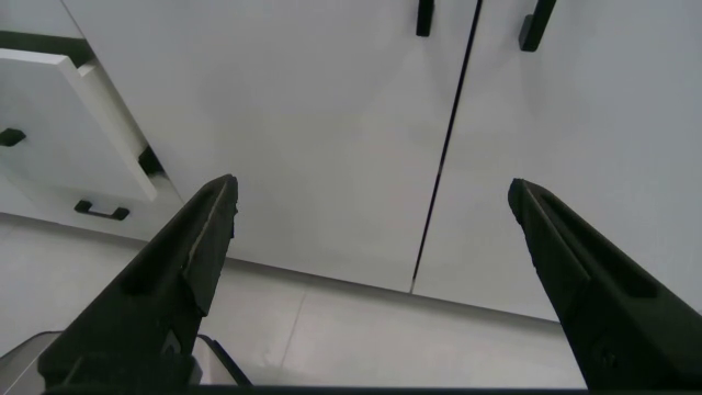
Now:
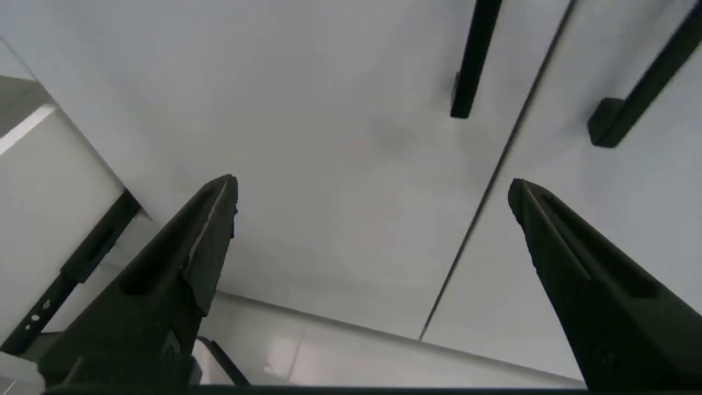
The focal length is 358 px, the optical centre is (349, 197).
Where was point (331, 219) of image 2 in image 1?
[327, 159]
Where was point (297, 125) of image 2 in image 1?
[298, 64]
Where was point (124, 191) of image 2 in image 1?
[147, 147]
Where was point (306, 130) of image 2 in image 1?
[306, 68]
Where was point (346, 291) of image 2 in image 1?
[341, 241]
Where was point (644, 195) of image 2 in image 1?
[572, 104]
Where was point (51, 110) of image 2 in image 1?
[91, 68]
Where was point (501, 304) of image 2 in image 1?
[477, 237]
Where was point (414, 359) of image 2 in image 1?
[406, 316]
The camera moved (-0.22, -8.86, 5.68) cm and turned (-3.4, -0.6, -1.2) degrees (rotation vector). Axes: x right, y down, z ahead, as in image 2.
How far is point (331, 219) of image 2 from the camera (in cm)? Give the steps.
Same point in image 1: (327, 159)
Lens distortion: small
Corrected for the turn = (327, 159) rotated by (3.4, 0.6, 1.2) degrees = (332, 137)
Parallax in y = 137 - 219 = -82 px
Pixels from centre = 137 - 197 = -60 px
Depth = (focal length × move down - pixels from centre × move ahead) / parallax = (358 × (-8.86) - (-60) × 5.68) / (-82) = (-3171.88 - (-340.8)) / (-82) = -2831.08 / (-82) = 34.5 cm
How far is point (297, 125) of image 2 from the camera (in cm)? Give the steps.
Same point in image 1: (298, 64)
Lens distortion: small
Corrected for the turn = (298, 64) rotated by (3.4, 0.6, 1.2) degrees = (304, 38)
Parallax in y = 38 - 125 = -87 px
Pixels from centre = 38 - 197 = -159 px
Depth = (focal length × move down - pixels from centre × move ahead) / parallax = (358 × (-8.86) - (-159) × 5.68) / (-87) = (-3171.88 - (-903.12)) / (-87) = -2268.76 / (-87) = 26.1 cm
